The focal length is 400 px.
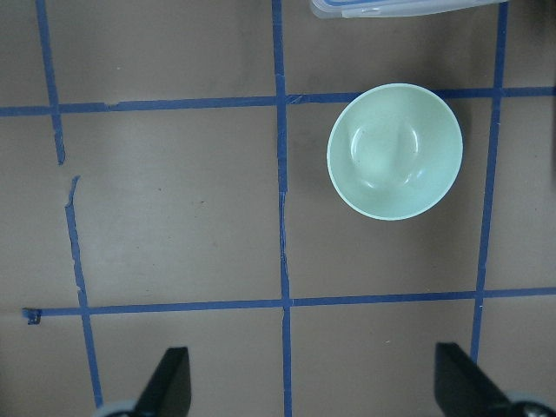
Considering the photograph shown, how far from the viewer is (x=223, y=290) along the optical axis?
488 millimetres

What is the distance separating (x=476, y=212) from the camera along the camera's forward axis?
1.545ft

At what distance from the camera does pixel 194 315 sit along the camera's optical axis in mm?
495

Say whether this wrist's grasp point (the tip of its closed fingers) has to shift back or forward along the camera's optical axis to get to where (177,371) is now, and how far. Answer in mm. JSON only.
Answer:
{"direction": "back", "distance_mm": 30}

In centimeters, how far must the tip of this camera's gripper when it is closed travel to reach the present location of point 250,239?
31.8

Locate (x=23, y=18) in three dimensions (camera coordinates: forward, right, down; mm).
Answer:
(414, -265, -197)

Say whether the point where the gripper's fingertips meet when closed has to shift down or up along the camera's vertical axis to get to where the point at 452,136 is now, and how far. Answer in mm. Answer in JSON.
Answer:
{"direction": "up", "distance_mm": 129}

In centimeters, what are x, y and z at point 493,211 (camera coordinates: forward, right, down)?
(47.1, 24.9, 0.3)

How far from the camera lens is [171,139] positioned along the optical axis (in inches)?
17.53

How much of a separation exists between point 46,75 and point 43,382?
1.240ft

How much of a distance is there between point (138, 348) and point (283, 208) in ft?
0.837

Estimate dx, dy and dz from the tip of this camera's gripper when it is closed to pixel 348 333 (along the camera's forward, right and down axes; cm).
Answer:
(34.4, 7.4, 9.8)

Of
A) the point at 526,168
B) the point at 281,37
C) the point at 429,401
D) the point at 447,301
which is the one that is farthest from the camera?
the point at 429,401

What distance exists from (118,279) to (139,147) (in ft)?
0.527

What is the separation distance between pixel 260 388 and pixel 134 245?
0.796 feet

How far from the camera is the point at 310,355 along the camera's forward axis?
510mm

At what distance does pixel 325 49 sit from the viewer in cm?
42.7

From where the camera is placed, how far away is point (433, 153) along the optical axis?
1.406ft

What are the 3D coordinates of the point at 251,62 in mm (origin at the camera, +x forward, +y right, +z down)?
(429, -30, -155)

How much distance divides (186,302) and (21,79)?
306 millimetres

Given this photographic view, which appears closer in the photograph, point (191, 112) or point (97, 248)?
point (191, 112)

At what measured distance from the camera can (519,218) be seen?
473mm

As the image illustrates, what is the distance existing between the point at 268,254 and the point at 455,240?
222 mm

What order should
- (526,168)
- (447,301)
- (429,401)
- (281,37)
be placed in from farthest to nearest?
(429,401)
(447,301)
(526,168)
(281,37)

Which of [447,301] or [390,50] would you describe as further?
[447,301]

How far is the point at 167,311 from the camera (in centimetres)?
49.3

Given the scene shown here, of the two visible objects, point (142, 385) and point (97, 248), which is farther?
point (142, 385)
